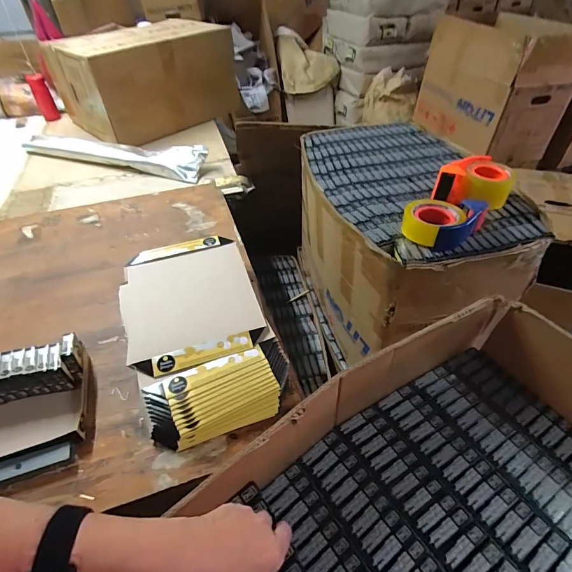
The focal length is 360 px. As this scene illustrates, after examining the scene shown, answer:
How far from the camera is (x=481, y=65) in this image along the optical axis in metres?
1.496

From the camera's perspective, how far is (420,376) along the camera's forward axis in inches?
23.14

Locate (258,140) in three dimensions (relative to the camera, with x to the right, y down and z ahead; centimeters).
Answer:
(-8.2, -44.2, 108.6)

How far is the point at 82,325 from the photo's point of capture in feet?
2.511

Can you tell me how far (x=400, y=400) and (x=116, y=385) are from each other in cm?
50.3

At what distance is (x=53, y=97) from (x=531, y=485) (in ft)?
7.550

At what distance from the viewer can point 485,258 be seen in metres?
0.633

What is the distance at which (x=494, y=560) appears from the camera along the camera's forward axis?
43.0cm

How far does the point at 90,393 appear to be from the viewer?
25.31 inches

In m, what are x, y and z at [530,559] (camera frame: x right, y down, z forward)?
(0.294, 0.329, 0.430)

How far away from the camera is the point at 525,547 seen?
0.438 m

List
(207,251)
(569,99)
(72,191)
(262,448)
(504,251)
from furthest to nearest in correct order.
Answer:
(569,99) → (72,191) → (207,251) → (504,251) → (262,448)

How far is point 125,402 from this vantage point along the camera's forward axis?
25.09 inches

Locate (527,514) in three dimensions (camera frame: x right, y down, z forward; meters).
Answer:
(0.311, 0.296, 0.461)

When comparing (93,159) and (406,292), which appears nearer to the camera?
(406,292)

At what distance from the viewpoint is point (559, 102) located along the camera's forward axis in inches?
59.33

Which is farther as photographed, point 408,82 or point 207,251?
point 408,82

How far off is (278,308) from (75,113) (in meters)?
1.444

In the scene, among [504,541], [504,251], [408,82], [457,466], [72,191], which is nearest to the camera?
[504,541]

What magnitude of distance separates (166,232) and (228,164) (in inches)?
19.53

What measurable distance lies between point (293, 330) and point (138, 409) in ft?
1.910

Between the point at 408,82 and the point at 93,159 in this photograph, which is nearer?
the point at 93,159

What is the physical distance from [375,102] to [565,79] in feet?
3.683
